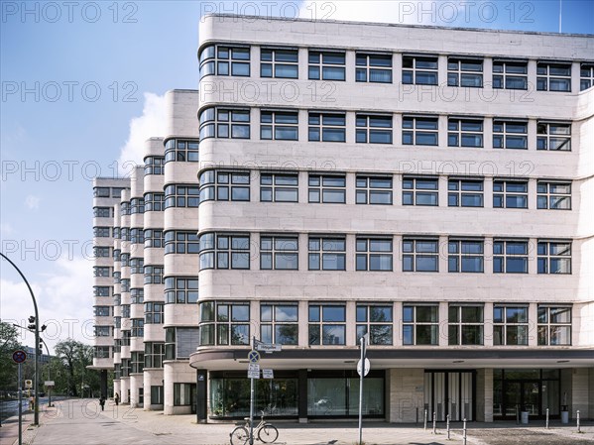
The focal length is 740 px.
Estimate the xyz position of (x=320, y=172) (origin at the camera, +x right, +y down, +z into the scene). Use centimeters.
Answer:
(109, -226, 3359)

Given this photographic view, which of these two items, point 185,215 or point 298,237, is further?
point 185,215

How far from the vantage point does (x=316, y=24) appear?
3416 centimetres

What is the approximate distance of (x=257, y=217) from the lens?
33032 mm

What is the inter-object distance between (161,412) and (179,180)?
14995 millimetres

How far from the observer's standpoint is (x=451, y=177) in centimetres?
3434

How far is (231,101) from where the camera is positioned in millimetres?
33502

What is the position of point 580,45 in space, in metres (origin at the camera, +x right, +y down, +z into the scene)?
(13.68, -8.56, 35.49)

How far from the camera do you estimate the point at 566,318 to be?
3430 centimetres

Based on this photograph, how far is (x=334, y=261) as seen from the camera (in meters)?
33.3

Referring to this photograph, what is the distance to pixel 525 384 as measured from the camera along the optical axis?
116 feet

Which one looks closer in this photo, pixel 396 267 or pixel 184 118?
pixel 396 267

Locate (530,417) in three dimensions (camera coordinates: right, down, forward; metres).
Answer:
(11.17, 9.37, 35.27)

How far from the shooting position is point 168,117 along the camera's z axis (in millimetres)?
44505

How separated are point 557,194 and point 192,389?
79.3 feet

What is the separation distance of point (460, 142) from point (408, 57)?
4.68 m

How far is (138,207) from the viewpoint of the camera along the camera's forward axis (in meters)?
59.1

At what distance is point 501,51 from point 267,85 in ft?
37.1

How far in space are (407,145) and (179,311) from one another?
17811 millimetres

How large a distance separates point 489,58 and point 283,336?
16.3 m

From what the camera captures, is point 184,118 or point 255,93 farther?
point 184,118
